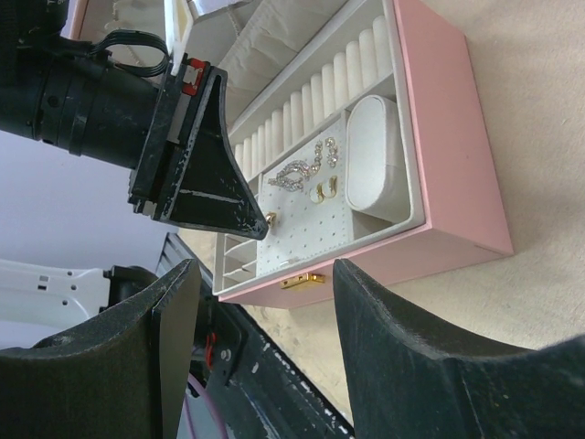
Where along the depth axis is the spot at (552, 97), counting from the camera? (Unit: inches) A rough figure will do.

Approximately 9 inches

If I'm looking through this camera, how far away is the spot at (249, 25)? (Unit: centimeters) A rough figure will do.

Approximately 32 centimeters

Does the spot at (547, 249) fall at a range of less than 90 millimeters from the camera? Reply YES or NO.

NO

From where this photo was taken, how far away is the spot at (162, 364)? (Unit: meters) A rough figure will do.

Approximately 0.09 meters

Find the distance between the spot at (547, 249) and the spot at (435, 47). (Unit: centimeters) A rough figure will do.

Approximately 14 centimeters

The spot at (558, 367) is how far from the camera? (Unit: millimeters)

Approximately 39 millimeters

